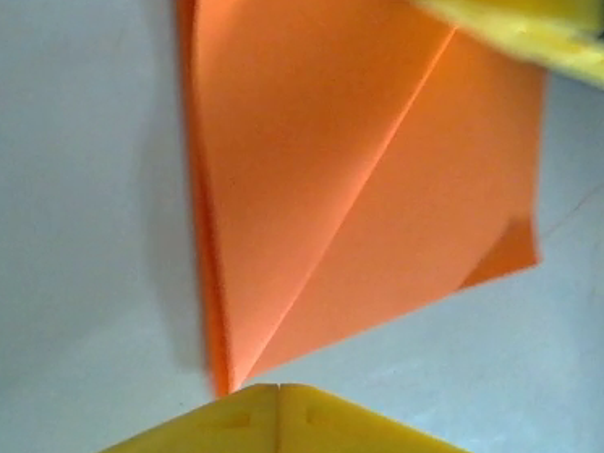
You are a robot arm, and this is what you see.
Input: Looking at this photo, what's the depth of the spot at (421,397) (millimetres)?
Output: 165mm
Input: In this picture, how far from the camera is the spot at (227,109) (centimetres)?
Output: 10.6cm
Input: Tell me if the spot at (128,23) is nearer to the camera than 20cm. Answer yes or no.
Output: yes
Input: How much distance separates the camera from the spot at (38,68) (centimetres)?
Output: 8.7cm
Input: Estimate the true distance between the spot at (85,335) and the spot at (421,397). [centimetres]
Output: 9.3cm
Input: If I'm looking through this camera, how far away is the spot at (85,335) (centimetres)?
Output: 10.4cm
